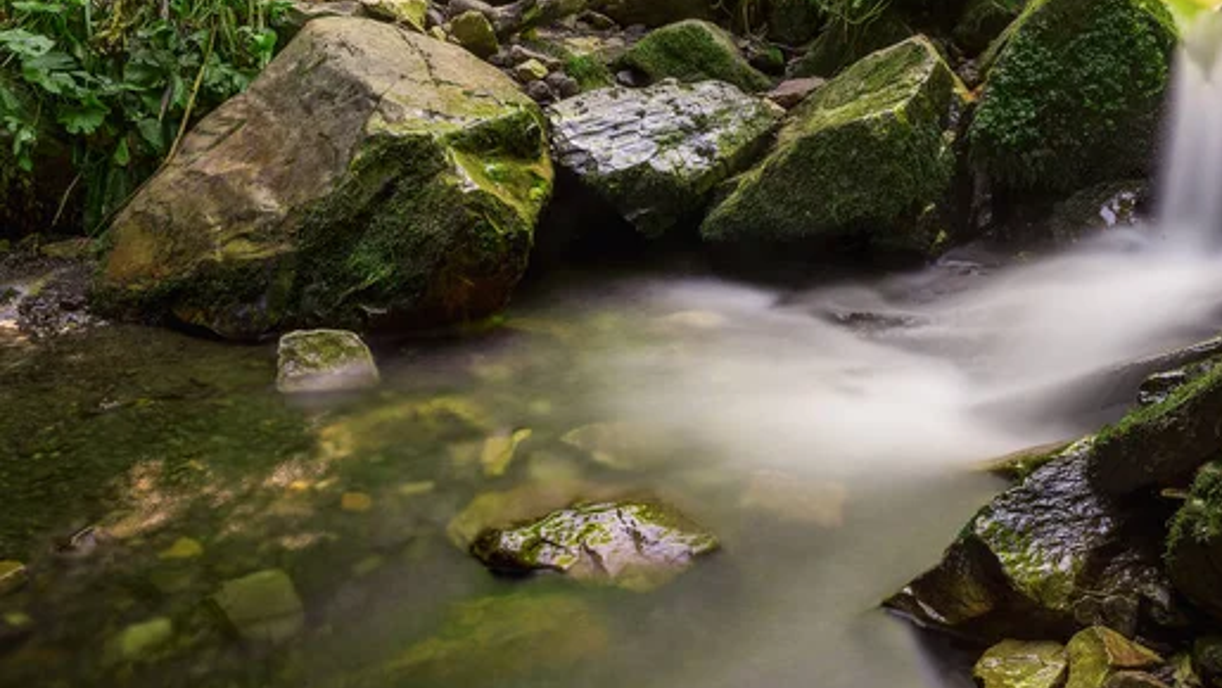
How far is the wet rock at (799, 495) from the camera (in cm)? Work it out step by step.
Edge pixels: (745, 489), (844, 506)
Physical span ≈ 36.4 cm
Span in the image = √((844 − 745)² + (506 − 489)²) = 100 px
Focal length ≈ 900 px
Distance = focal length × physical span / span in the image = 900 × 36.4 / 100 = 327.6 cm
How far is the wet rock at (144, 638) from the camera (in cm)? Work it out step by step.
Edge pixels: (108, 651), (173, 627)
Physical span ≈ 18.6 cm
Span in the image = √((173 − 108)² + (651 − 627)²) = 69 px
Distance = focal length × physical span / span in the image = 900 × 18.6 / 69 = 242.6 cm
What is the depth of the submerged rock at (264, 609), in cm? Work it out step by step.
Edge pixels: (215, 602), (302, 602)
Physical span ≈ 25.0 cm
Span in the image = 302 − 215 = 87 px
Distance = focal length × physical span / span in the image = 900 × 25.0 / 87 = 258.6 cm
